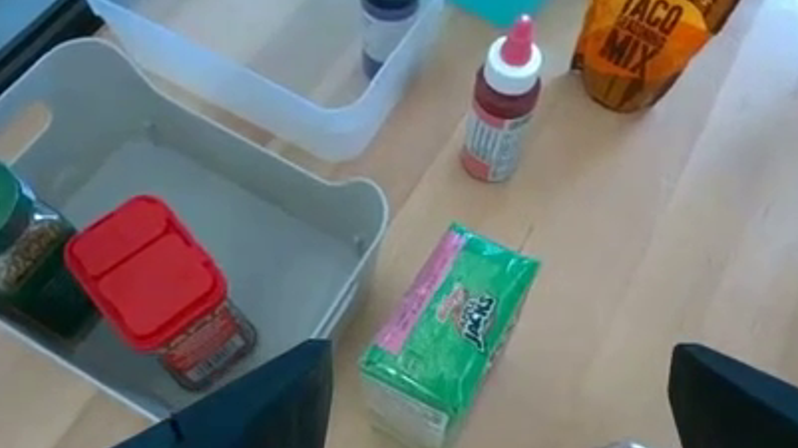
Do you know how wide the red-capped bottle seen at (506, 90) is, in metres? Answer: 0.033 m
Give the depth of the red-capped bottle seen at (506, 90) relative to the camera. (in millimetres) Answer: 325 mm
